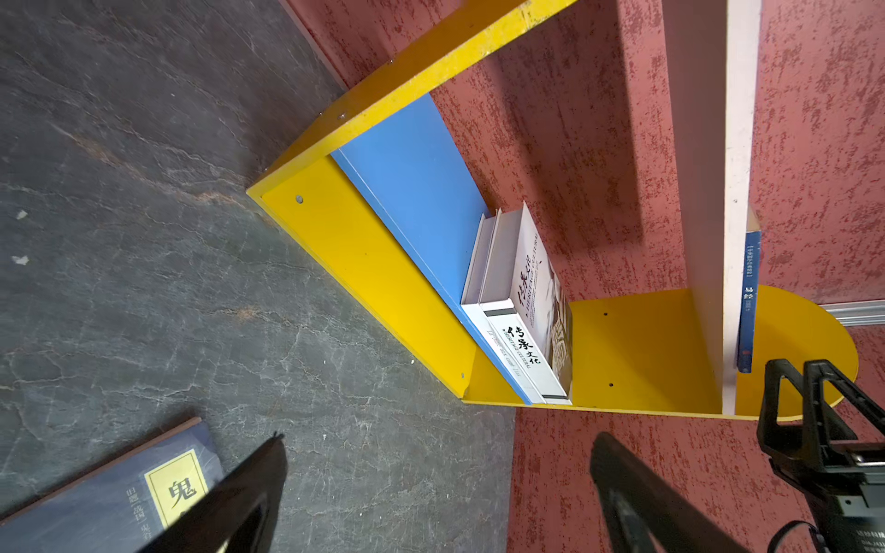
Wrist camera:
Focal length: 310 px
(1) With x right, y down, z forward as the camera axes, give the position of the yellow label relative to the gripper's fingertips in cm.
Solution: -20.3, 10.0, 14.4
